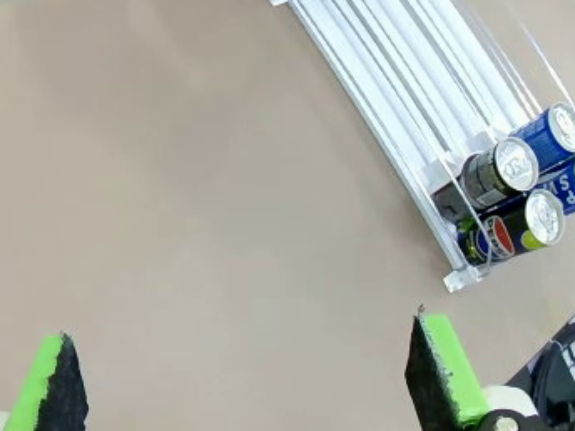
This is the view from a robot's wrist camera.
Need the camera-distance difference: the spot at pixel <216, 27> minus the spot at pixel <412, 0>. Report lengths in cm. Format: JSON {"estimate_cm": -9.8}
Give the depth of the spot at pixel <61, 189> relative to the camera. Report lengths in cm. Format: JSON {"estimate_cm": 51.0}
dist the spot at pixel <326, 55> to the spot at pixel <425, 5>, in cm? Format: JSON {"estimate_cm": 17.2}
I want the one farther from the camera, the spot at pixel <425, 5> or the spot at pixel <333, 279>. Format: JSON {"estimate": "spot at pixel <425, 5>"}
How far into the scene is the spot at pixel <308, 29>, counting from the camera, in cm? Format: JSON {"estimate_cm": 64.4}
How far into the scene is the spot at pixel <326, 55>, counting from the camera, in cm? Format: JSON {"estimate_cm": 63.9}
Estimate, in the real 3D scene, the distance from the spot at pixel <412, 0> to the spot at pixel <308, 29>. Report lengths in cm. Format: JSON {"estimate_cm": 15.6}
